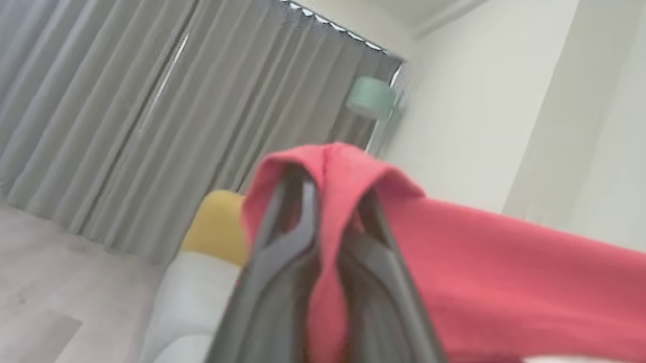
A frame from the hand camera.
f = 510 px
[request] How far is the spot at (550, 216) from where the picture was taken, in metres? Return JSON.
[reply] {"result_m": 1.88}
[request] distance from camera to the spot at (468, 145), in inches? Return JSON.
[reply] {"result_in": 91}
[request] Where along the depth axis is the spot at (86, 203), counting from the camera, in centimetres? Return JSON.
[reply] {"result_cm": 332}
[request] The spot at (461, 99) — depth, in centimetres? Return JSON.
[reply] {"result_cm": 258}
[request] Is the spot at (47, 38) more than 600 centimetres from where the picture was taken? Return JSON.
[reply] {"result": false}
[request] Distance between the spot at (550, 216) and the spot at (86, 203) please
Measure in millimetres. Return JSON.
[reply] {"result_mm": 2759}
